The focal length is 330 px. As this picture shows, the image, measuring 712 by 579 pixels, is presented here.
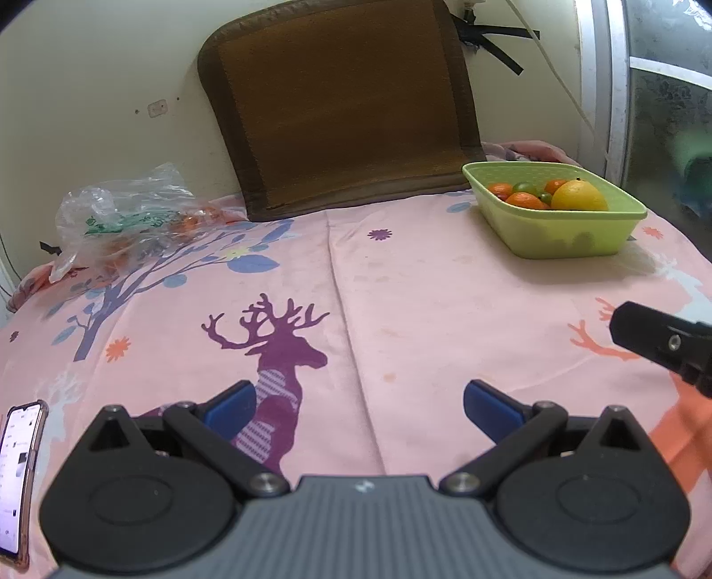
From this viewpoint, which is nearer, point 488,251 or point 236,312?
point 236,312

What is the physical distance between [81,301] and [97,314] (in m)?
0.084

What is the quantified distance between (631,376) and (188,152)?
607 mm

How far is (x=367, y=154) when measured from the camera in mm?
467

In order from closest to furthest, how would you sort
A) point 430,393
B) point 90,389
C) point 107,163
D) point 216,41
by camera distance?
point 430,393
point 90,389
point 216,41
point 107,163

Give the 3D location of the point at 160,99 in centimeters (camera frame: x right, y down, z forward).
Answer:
(-31.9, -32.5, 36.9)

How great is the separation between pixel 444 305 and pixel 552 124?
0.515 meters

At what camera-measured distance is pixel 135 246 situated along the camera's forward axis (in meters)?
0.382

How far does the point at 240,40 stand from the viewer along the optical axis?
33.3 cm

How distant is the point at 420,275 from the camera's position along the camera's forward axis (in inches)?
10.75

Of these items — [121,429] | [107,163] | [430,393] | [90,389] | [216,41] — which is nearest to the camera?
[121,429]

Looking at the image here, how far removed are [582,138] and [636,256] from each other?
0.403 metres

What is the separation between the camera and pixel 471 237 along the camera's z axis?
1.036 ft

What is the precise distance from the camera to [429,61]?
0.388 m

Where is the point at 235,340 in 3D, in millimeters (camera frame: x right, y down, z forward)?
(-99, 26, 241)

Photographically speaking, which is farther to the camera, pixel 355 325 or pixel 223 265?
pixel 223 265

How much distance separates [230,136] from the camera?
1.404 feet

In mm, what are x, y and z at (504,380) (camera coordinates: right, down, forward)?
(84, 44, 181)

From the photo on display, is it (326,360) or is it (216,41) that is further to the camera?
(216,41)

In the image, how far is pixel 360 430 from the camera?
0.171 meters

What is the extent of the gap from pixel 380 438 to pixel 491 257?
19.5 cm

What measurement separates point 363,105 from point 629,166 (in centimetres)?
51.9

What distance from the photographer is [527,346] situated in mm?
196
